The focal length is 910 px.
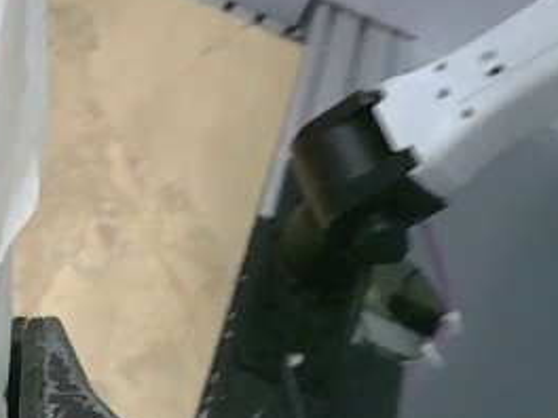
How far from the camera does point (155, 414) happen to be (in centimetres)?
56.9

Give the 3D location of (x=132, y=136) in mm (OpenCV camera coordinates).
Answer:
(-113, -56, 688)

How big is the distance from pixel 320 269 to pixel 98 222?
6.04 inches

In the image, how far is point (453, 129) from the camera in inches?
20.77

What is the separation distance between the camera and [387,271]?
666mm

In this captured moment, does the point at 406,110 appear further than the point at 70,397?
Yes

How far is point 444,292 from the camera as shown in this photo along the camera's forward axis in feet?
2.312

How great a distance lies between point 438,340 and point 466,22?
1.074 ft

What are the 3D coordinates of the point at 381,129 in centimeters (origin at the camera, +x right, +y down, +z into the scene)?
(5.6, -4.6, 55.5)

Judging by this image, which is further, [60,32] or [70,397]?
[60,32]

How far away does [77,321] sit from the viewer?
1.891 feet

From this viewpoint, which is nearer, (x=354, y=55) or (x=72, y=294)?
(x=72, y=294)

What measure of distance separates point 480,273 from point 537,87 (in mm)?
252

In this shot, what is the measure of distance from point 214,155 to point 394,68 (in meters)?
0.224

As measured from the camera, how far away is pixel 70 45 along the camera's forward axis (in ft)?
2.352

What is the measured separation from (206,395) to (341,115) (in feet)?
0.639

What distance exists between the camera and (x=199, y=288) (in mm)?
631

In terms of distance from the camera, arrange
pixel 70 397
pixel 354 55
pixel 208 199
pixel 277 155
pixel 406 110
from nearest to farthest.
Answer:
pixel 70 397 < pixel 406 110 < pixel 208 199 < pixel 277 155 < pixel 354 55

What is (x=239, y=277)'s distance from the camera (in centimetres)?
65.1

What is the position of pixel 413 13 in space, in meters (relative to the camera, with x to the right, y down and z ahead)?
(0.116, -0.178, 0.869)

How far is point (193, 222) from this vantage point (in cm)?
66.2

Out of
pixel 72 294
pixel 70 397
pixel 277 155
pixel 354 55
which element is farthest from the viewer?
pixel 354 55

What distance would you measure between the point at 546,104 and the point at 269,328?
0.733ft
